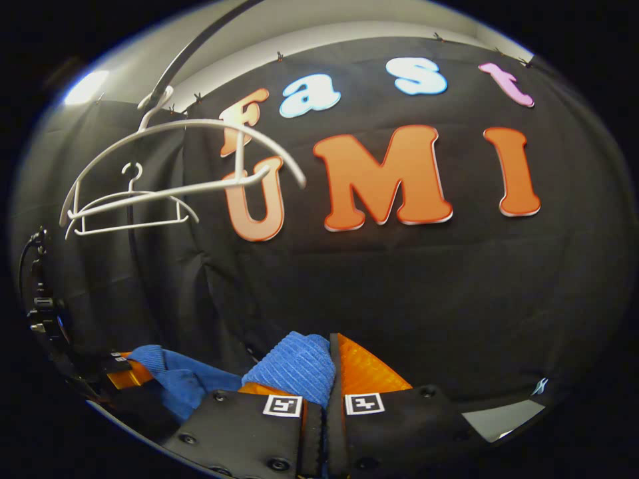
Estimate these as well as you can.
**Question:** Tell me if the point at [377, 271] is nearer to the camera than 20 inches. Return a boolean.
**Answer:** false

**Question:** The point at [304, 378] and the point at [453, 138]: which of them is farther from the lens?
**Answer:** point at [453, 138]

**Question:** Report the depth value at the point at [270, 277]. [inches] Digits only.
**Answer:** 30.9

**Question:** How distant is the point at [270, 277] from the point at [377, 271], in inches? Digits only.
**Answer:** 15.8

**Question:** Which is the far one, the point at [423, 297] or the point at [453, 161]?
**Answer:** point at [423, 297]

